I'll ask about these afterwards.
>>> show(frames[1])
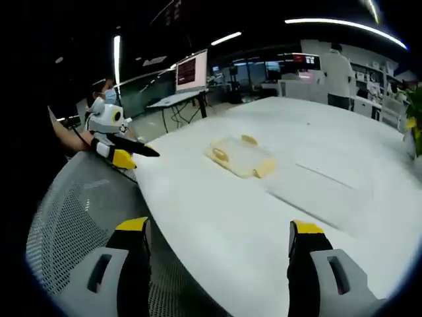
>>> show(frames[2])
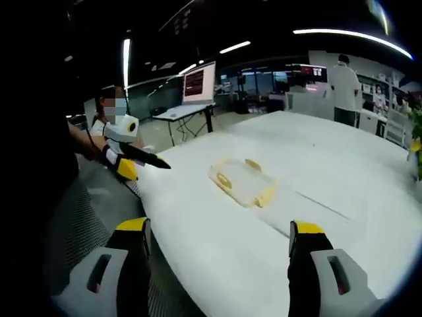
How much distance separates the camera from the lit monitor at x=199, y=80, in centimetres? About 74.7 cm from the camera.
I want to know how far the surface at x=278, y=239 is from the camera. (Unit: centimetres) Close to 19.1 cm.
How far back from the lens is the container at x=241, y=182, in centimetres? It's about 34.5 cm away.
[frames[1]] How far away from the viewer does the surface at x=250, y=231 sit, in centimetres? Roughly 17.7 cm.
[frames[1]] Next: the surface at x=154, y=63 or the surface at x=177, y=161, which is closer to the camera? The surface at x=177, y=161 is in front.
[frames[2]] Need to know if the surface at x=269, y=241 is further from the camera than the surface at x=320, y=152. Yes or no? no
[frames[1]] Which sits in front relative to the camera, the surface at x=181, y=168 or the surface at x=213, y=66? The nearer one is the surface at x=181, y=168.
